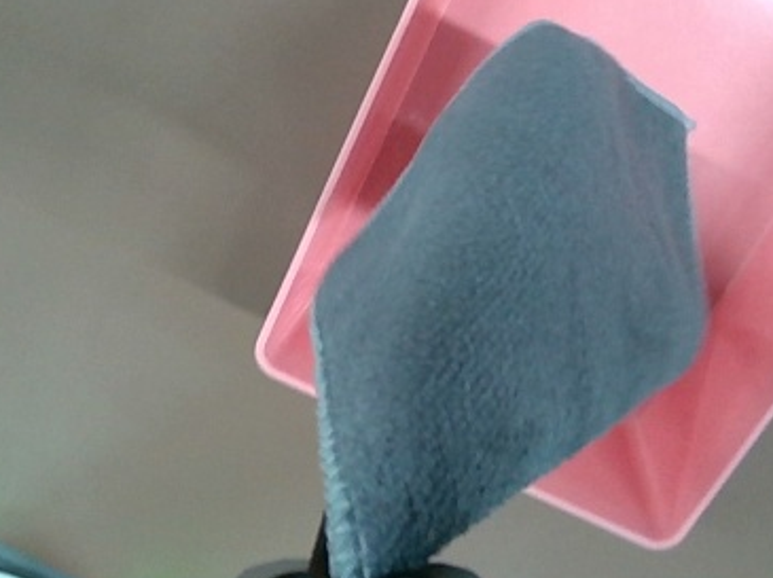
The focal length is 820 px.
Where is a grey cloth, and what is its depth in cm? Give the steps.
Location: (513, 301)
Opposite edges: (378, 210), (576, 450)
Apparent size = sqrt((576 - 378)^2 + (450 - 210)^2) = 311 px
Physical size ≈ 6.0 cm
Depth = focal length * physical size / apparent size = 820 * 6.0 / 311 = 15.8 cm
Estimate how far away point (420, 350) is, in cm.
13.7
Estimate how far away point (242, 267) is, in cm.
50.3
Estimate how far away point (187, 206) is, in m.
0.493
